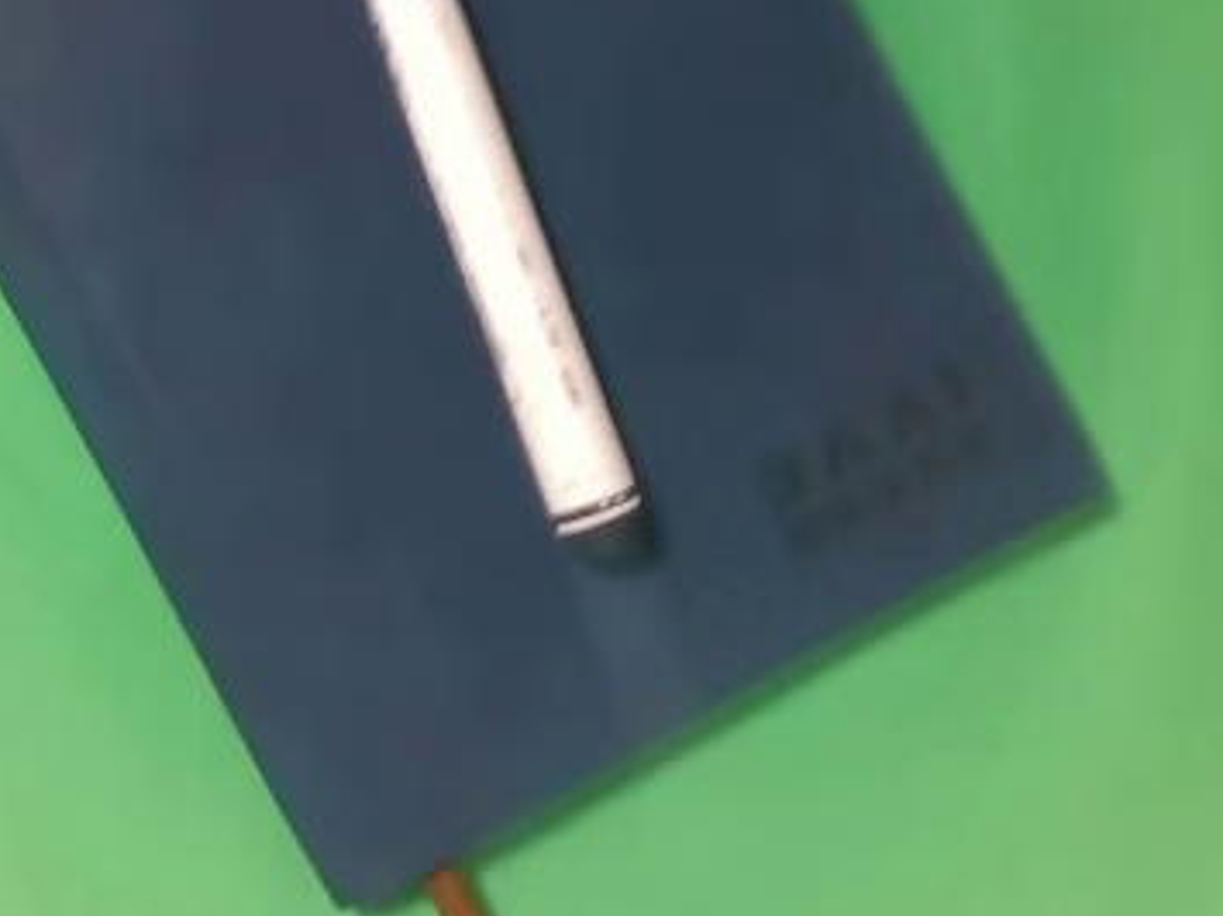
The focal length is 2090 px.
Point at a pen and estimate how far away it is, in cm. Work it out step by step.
Pixel: (466, 246)
Endpoints: (421, 168), (513, 137)
Size in pixels = √((513 - 421)² + (168 - 137)²) = 97 px
Physical size ≈ 1.7 cm
Depth = focal length × physical size / size in pixels = 2090 × 1.7 / 97 = 36.6 cm
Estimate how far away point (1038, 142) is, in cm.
40.1
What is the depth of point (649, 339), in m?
0.376
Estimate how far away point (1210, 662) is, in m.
0.399
